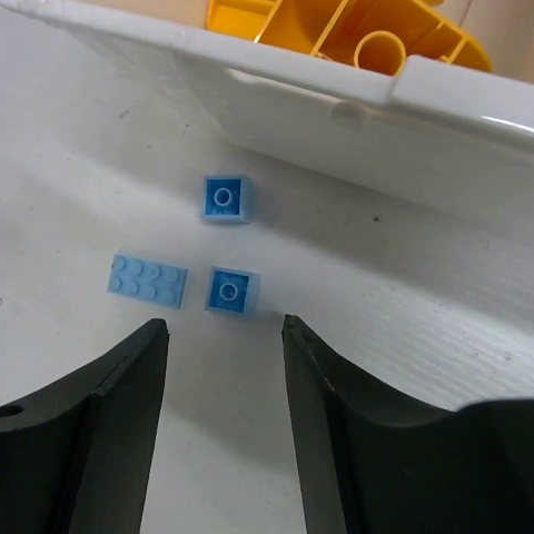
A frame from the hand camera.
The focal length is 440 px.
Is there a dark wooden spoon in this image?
no
